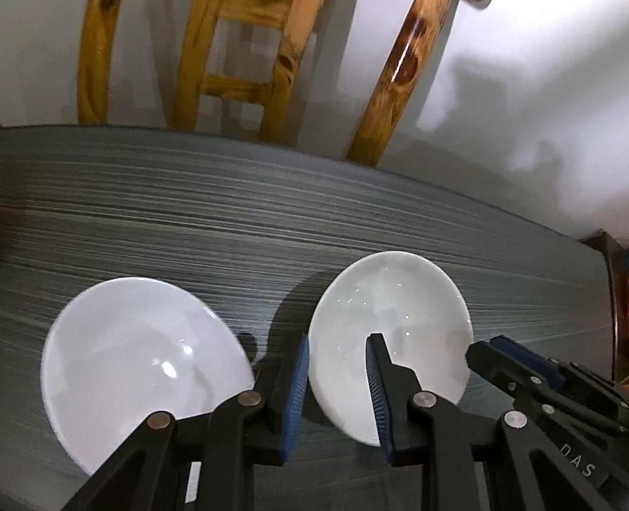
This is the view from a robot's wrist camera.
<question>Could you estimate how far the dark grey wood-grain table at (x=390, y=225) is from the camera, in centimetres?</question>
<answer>23.5 centimetres</answer>
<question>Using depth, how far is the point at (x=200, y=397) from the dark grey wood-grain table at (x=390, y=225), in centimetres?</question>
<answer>18.4 centimetres</answer>
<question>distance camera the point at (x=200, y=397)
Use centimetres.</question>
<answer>14.8 centimetres</answer>
